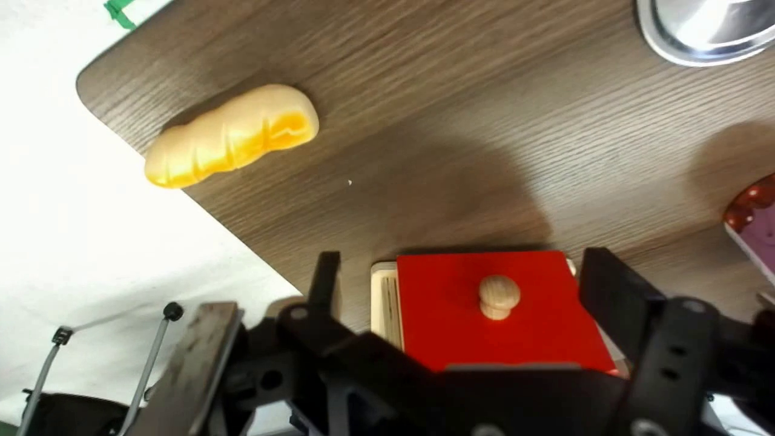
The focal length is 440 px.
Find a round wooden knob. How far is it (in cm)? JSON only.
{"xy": [499, 289], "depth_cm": 27.0}
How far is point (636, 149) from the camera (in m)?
0.271
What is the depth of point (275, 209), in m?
0.299
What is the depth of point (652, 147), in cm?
27.0
